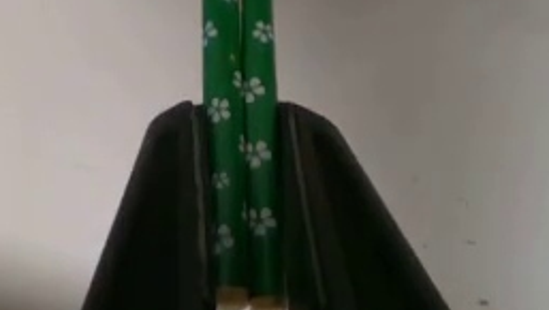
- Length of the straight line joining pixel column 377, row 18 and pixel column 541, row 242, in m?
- Approximately 0.096 m.
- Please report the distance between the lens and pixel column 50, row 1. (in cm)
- Approximately 23.0 cm.
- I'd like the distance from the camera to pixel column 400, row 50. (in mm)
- Approximately 235 mm.
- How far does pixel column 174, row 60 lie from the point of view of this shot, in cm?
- Approximately 23.6 cm.
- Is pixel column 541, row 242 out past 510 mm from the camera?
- No.
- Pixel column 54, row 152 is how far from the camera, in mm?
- Approximately 247 mm.
